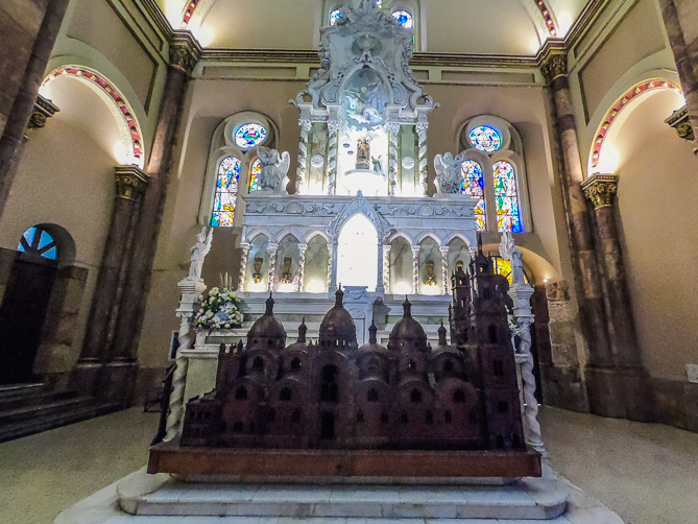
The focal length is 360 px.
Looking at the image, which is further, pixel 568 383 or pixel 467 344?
pixel 568 383

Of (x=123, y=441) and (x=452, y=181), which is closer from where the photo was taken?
(x=123, y=441)

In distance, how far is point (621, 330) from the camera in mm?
6789

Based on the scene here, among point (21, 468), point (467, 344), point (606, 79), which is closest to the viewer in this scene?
point (467, 344)

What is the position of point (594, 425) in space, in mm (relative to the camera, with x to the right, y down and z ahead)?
(4066, 2685, 5895)

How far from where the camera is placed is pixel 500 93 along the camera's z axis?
9375 mm

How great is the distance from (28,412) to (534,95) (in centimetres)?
1222

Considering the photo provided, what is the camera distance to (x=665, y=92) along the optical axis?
20.0ft

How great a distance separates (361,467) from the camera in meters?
2.47

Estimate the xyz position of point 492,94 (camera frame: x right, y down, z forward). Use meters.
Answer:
(3.94, -4.59, 9.42)

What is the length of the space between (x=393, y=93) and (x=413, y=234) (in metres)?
3.77

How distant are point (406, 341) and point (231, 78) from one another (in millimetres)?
9404

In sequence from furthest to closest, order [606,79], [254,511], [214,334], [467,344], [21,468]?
1. [606,79]
2. [214,334]
3. [21,468]
4. [467,344]
5. [254,511]

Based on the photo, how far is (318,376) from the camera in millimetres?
2670

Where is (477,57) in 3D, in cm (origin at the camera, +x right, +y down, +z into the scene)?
(358, -569, 958)

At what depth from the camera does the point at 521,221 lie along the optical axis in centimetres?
944

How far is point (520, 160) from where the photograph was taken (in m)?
9.79

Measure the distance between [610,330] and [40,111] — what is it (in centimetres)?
1077

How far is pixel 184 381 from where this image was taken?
4555 millimetres

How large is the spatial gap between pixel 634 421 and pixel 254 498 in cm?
691

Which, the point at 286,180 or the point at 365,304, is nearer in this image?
the point at 365,304

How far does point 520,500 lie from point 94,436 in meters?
5.29

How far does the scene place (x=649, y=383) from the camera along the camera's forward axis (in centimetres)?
633
